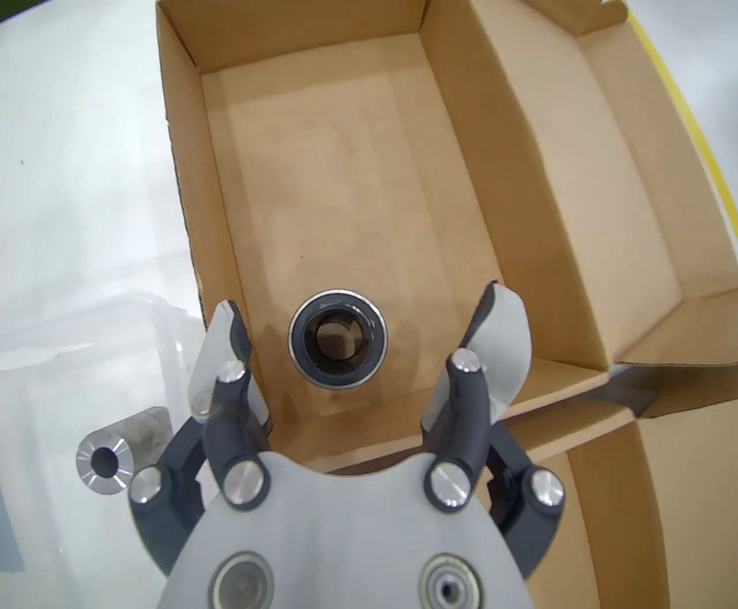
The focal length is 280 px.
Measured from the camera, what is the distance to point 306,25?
212mm

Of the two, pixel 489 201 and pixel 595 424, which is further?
pixel 489 201

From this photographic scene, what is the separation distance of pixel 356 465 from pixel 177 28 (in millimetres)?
319

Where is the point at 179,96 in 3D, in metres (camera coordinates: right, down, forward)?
(-0.121, -0.134, 0.177)

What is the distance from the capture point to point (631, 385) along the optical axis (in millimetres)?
146

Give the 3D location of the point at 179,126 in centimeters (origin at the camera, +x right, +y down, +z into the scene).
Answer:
(-11.4, -10.6, 16.8)

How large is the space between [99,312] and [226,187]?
0.455 ft

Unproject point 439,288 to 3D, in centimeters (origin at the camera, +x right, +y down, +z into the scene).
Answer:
(6.1, -0.4, 21.3)

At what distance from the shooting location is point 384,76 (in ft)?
0.76

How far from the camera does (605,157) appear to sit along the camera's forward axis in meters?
0.21

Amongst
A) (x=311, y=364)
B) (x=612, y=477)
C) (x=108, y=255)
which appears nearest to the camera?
(x=311, y=364)

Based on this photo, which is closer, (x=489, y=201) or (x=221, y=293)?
(x=221, y=293)

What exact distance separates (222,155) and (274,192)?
0.05 metres

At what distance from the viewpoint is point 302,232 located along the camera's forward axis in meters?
0.21

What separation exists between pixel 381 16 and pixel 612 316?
0.939ft

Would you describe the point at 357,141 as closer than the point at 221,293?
No

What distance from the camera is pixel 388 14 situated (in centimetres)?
21.7

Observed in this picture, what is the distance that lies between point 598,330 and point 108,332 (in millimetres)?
332

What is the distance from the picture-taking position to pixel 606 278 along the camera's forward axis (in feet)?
0.53

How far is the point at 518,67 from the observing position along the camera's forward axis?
0.17 metres

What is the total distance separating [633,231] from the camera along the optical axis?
0.21m

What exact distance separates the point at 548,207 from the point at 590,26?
27.9 centimetres

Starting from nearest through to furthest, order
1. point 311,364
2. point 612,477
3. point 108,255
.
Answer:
point 311,364 → point 612,477 → point 108,255
